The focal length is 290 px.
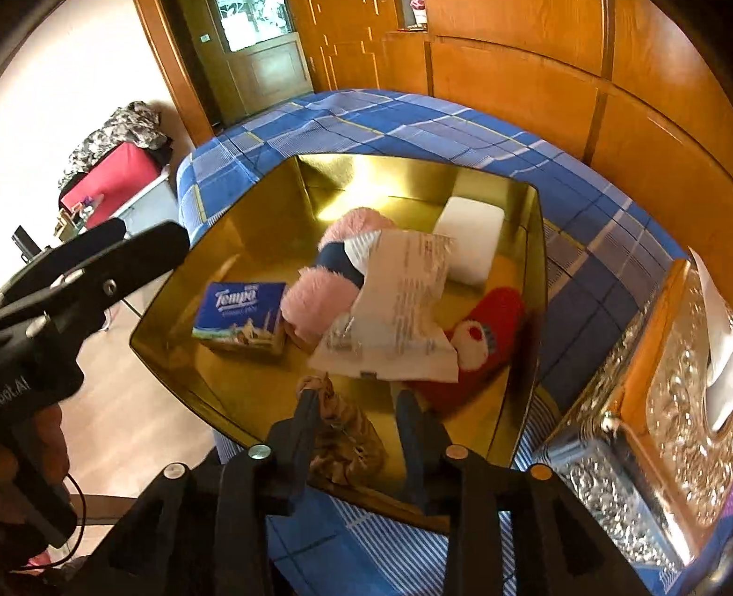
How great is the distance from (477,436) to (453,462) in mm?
105

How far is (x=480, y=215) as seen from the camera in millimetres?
246

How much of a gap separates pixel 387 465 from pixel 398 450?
0.039ft

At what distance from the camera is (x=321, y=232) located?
0.951ft

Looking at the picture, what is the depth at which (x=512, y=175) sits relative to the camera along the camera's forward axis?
1.009ft

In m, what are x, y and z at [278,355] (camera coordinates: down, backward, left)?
(0.042, -0.200, 0.065)

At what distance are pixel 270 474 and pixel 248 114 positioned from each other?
3607mm

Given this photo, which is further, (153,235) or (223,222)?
(223,222)

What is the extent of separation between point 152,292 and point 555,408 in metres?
1.44

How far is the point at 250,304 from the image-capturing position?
0.20 meters

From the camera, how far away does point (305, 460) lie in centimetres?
7.3

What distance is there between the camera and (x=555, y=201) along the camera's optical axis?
274 mm

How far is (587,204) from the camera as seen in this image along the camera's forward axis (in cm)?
26.7

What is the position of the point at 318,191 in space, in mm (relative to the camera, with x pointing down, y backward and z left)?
(-132, -333, 59)

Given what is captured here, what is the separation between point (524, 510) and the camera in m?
0.05

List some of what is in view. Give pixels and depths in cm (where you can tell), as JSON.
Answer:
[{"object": "ornate silver tissue box", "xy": [644, 415]}, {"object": "red plush", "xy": [485, 335], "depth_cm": 15.7}, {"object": "beige satin scrunchie", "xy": [345, 443], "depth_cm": 13.0}, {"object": "blue Tempo tissue pack", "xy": [242, 317], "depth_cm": 19.5}, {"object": "crinkled plastic packet", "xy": [401, 312], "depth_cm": 15.4}, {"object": "pink fluffy roll", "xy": [326, 293], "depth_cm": 18.6}]

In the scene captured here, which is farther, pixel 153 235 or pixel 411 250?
pixel 411 250

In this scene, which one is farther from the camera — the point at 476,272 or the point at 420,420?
the point at 476,272
